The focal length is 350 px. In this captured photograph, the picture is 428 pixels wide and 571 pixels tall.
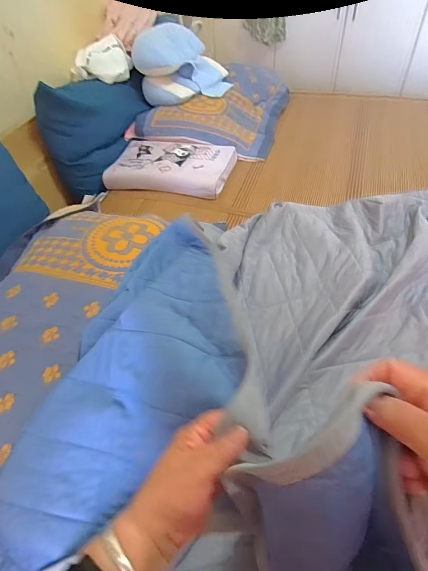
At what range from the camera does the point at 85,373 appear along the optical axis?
556 millimetres

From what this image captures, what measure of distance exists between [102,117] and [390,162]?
97.1cm

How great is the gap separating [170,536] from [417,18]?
2.685 m

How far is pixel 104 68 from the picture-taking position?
1.202 meters

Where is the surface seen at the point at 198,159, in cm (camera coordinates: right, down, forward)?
(-5.0, -41.5, 115.3)

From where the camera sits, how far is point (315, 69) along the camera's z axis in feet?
7.415

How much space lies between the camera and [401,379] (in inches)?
9.06

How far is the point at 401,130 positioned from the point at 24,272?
129.5cm

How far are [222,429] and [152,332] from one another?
26.0 centimetres

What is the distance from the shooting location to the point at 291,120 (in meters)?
1.380

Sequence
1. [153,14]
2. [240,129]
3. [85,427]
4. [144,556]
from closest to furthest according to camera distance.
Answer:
[144,556] → [85,427] → [240,129] → [153,14]

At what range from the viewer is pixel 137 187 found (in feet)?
3.674

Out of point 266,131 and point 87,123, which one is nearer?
point 87,123

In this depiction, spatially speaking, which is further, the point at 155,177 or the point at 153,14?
the point at 153,14

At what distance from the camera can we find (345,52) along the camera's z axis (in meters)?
2.178

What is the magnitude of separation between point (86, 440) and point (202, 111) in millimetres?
1136

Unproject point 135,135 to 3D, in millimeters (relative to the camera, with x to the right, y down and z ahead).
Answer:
(-287, -548, 1279)

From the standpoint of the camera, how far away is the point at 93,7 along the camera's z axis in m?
1.251

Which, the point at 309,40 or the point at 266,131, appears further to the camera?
the point at 309,40

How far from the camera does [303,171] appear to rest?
3.829 ft

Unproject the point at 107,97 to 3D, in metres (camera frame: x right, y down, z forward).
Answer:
(-0.363, -0.644, 1.198)

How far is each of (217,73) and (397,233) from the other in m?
0.964

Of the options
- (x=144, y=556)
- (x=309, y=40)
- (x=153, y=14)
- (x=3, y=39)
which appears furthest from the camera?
(x=309, y=40)
